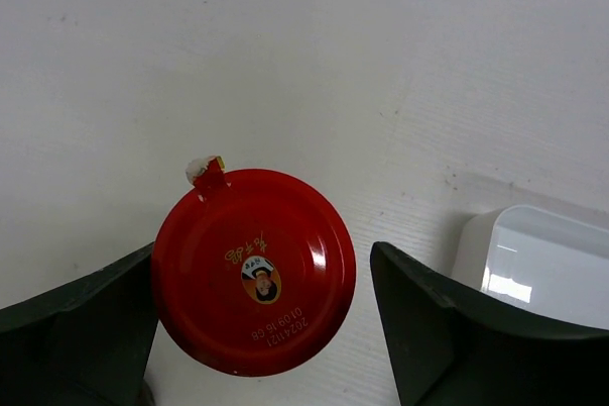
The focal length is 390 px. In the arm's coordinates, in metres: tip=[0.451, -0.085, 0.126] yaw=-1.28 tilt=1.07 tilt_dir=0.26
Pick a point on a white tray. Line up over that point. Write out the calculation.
White tray: pixel (536, 260)
Going straight down, the gripper lands at: (269, 251)
Error right in the image ~ 0.177 m
Error up in the image ~ 0.002 m
Image right, in the arm's axes = (cos(yaw), sin(yaw)) = (cos(-1.28), sin(-1.28)) = (0.287, -0.958)
Image up, in the arm's axes = (-sin(yaw), cos(yaw)) = (0.958, 0.287)
Move = error right * image right + error up * image up = 0.177 * (0.287, -0.958) + 0.002 * (0.958, 0.287) = (0.053, -0.169) m
Goal = tip + move = (0.451, -0.085) + (0.053, -0.169) = (0.504, -0.254) m
Length of the move = sqrt(0.053**2 + (-0.169)**2) = 0.177 m
Lined up already (within 0.02 m)? 0.177 >= 0.02, so no
